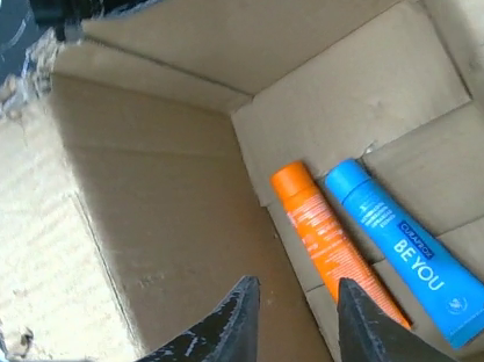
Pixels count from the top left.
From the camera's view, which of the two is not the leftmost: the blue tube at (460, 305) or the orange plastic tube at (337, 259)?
the blue tube
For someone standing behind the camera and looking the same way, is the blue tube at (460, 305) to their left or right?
right
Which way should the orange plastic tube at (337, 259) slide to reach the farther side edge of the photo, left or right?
left
